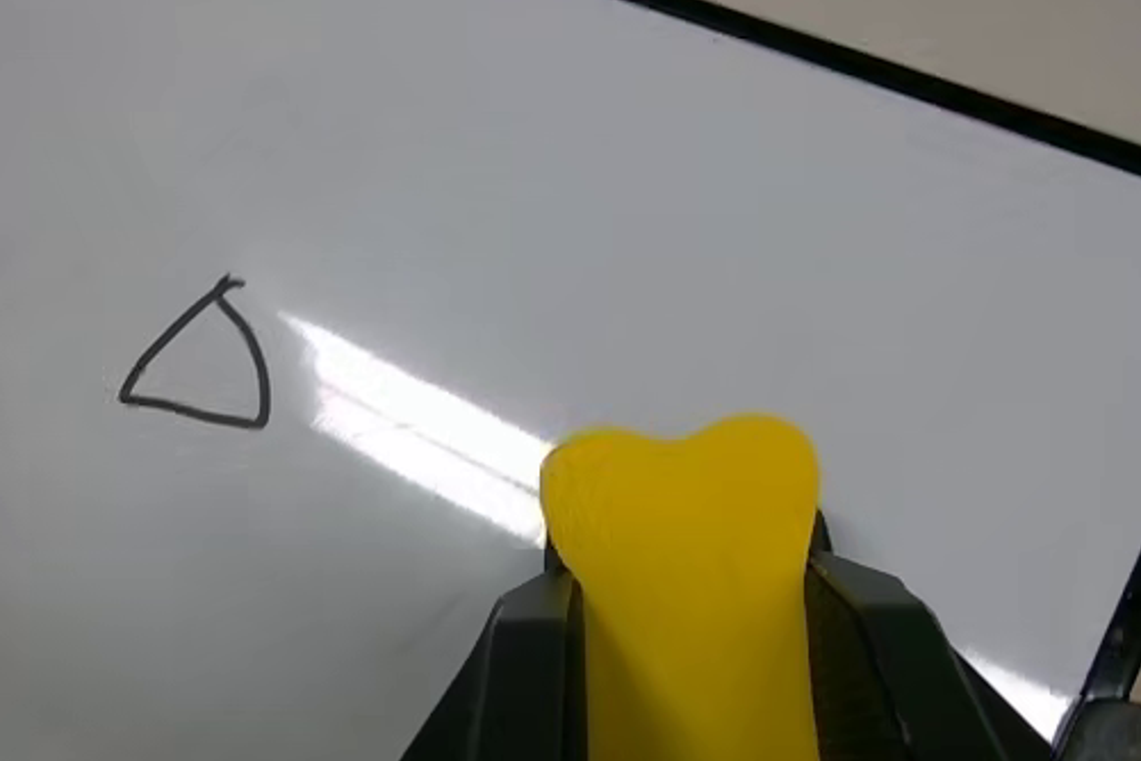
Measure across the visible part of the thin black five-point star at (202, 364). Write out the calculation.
Physical span ≈ 2.3 cm
Edges: (191, 417), (222, 279)
Apparent span = √((222 − 191)² + (417 − 279)²) = 141 px
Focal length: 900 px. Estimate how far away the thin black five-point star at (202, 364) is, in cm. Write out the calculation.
Distance from the camera = focal length × physical span ÷ apparent span = 900 × 2.3 ÷ 141 = 14.7 cm
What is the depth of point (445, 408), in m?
0.133
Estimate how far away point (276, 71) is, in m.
0.152
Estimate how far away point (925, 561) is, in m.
0.116
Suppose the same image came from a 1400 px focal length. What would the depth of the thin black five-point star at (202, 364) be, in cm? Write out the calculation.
Distance from the camera = focal length × physical span ÷ apparent span = 1400 × 2.3 ÷ 141 = 22.8 cm
